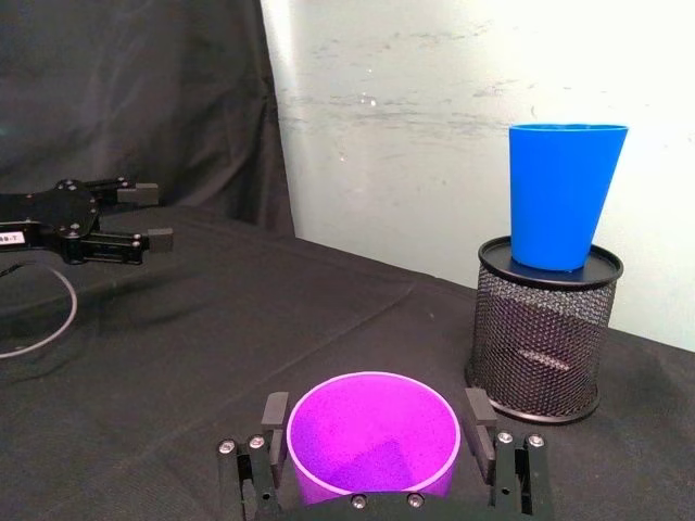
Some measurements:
**Question:** Distance from camera to the point at [647, 280] minus distance to the point at [654, 404]: what is it (inches)? Answer in a sentence.
**Answer:** Subtracting the depth of the point at [654, 404] from that of the point at [647, 280] gives 12.8 in.

**Question:** the point at [282, 299] vs the point at [45, 395], which is further away
Answer in a sentence.
**Answer:** Of the two, the point at [282, 299] and the point at [45, 395], the farther is the point at [282, 299].

**Question:** Of the point at [464, 243] and the point at [543, 269], which one is farther from the camera? Answer in a sentence.
**Answer:** Seen from the camera, of the point at [543, 269] and the point at [464, 243] the further one is the point at [464, 243].

**Question:** Between the point at [282, 299] and the point at [424, 321], what's the distance (inches)? Answer in a sentence.
**Answer:** The vector from the point at [282, 299] to the point at [424, 321] has a length of 5.9 in.

**Question:** Tell me how far it is between the point at [654, 404] and the point at [45, 395]. Use inches. Answer in a sentence.
**Answer:** A string stretched from the point at [654, 404] to the point at [45, 395] would measure 16.6 in.

